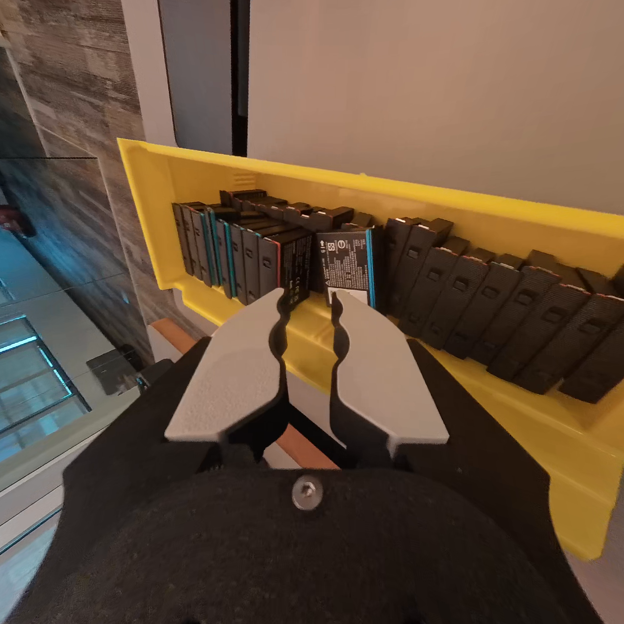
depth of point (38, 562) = 8 feet.
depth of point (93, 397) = 12 feet.
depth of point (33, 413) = 11 feet.
